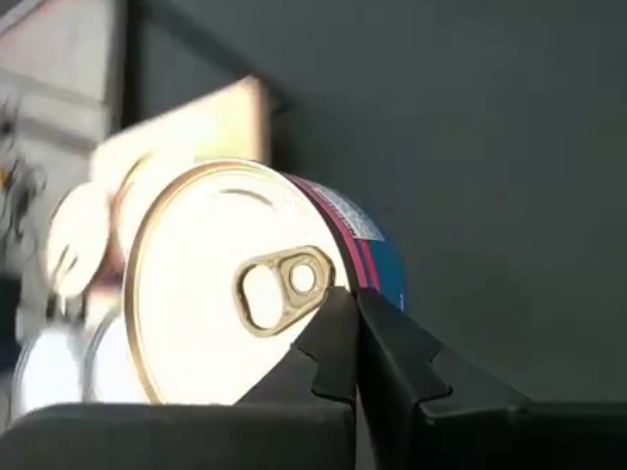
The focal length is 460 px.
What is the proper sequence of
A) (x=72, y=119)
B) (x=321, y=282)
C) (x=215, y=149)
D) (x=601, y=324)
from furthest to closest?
(x=72, y=119) → (x=215, y=149) → (x=601, y=324) → (x=321, y=282)

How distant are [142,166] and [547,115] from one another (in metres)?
0.303

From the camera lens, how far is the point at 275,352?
0.436 ft

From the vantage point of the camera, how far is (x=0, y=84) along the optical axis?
2.582m

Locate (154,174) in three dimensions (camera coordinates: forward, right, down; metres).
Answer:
(0.361, -0.127, -0.048)

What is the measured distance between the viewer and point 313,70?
1.205 ft

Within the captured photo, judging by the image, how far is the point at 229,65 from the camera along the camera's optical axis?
42.0 cm

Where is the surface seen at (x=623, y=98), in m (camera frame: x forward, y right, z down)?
(0.251, 0.171, -0.075)

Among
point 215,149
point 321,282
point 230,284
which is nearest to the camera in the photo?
point 321,282

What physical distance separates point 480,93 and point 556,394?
18.6 cm

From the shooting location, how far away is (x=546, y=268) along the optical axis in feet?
0.850

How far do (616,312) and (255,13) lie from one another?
366 millimetres

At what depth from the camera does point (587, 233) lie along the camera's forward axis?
9.87 inches

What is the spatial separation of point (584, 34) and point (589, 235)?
0.390 feet

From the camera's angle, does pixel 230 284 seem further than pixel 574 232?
No

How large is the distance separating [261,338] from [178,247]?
0.147 feet

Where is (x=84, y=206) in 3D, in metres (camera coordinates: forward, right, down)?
(0.361, -0.183, -0.022)

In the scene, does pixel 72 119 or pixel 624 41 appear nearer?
pixel 624 41

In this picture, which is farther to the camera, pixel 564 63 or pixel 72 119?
pixel 72 119

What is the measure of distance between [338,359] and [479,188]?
24.3cm

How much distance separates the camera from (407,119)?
1.043 ft

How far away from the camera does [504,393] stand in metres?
0.061

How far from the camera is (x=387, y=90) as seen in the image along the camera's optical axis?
33.0 centimetres
